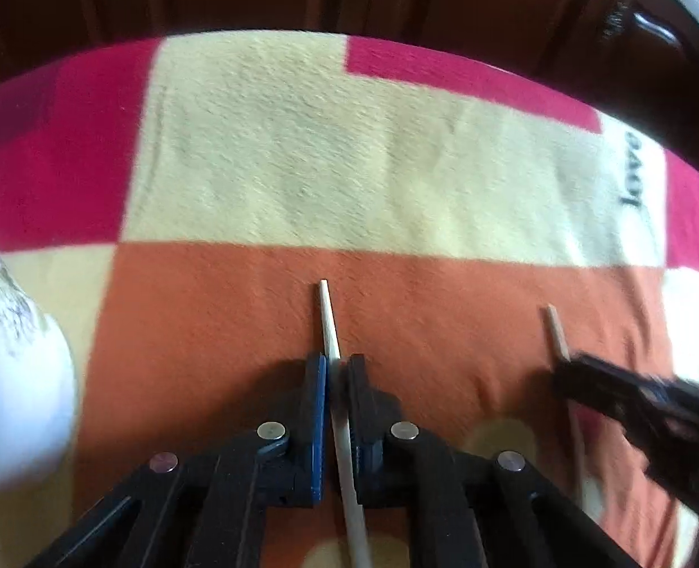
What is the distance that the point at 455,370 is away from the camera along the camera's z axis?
5.34 inches

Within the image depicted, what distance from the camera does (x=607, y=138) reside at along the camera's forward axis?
0.16m

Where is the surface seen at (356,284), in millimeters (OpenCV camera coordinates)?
(3, 0, 144)

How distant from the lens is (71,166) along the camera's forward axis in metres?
0.12

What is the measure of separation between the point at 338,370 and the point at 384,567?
0.08m

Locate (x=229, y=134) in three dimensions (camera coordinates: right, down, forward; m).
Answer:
(-0.053, -0.067, 0.138)

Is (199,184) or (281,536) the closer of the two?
(281,536)

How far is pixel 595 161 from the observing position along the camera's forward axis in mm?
163

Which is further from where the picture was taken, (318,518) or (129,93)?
(129,93)

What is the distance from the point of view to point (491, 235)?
16.1 centimetres

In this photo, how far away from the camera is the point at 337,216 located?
150mm

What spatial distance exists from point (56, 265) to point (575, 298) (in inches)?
10.57

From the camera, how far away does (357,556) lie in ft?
0.32

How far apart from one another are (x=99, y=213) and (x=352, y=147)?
0.12 metres

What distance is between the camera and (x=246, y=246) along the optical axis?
0.468 ft

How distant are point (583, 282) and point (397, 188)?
12.0 centimetres

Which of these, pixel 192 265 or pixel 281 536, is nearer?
pixel 281 536
